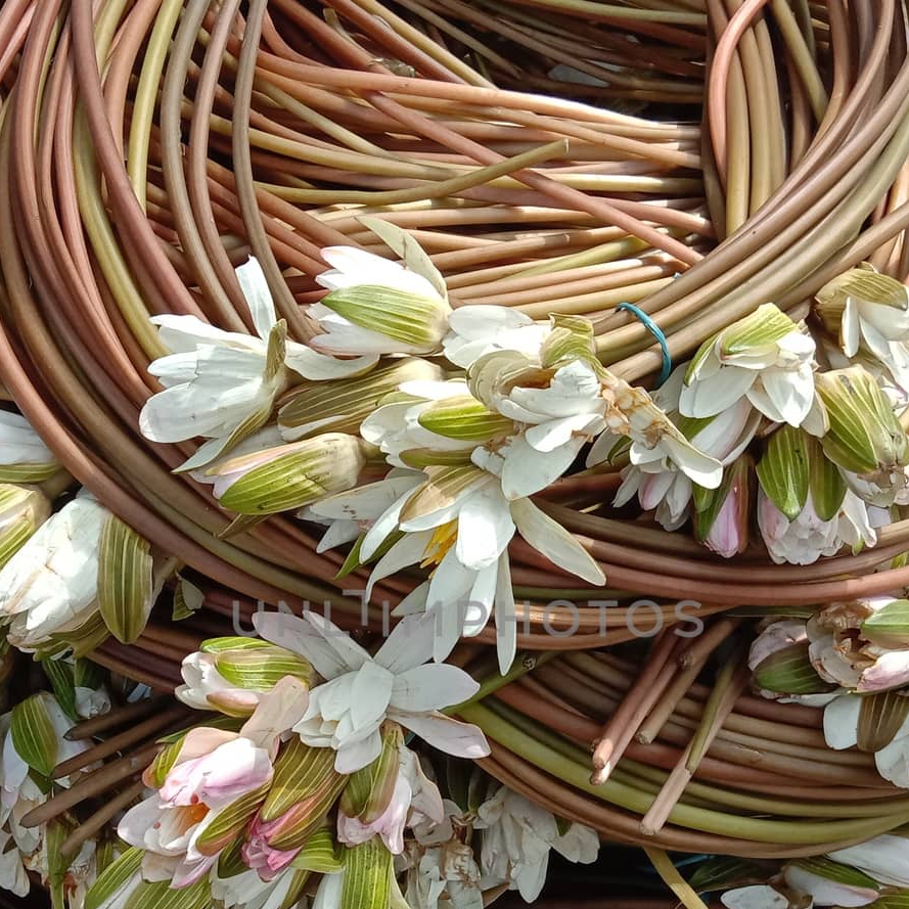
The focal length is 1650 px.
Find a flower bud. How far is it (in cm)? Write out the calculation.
Pixel: (289, 474)
Opposite edges: (215, 493), (370, 452)
Span in the image = √((370 - 215)² + (493 - 452)²) = 160 px
True span ≈ 6.0 cm
Distance from the camera = focal length · true span / span in the image = 1650 · 6.0 / 160 = 61.9 cm
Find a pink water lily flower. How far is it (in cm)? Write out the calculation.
Pixel: (374, 687)
Opposite edges: (256, 629), (486, 738)
Span in the image = √((486 - 256)² + (738 - 629)²) = 255 px
True span ≈ 10.1 cm
Distance from the camera = focal length · true span / span in the image = 1650 · 10.1 / 255 = 65.4 cm
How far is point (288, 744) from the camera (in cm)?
64.5
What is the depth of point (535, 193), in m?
0.765
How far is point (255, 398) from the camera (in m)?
0.631
